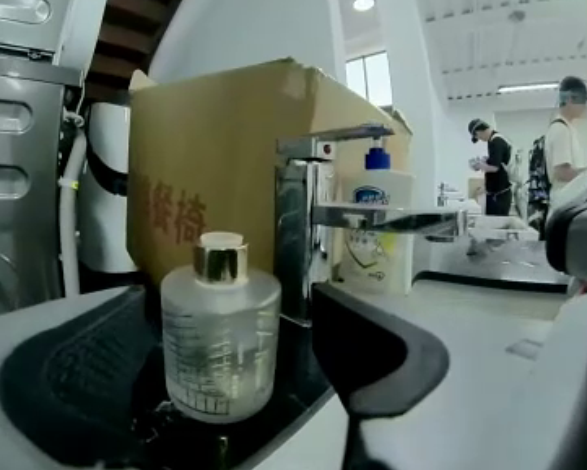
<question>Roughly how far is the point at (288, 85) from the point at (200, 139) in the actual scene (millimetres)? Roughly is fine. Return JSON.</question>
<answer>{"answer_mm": 149}</answer>
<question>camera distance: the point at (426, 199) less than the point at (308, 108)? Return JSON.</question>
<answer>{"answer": false}</answer>
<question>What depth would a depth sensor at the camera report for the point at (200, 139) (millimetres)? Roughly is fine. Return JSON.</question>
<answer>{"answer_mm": 313}</answer>
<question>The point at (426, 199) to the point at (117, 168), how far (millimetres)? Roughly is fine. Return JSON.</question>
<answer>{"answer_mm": 1626}</answer>
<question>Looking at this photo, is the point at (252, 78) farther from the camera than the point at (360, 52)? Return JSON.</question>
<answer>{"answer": false}</answer>
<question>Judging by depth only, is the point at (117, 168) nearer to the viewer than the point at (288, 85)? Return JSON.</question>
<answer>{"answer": false}</answer>
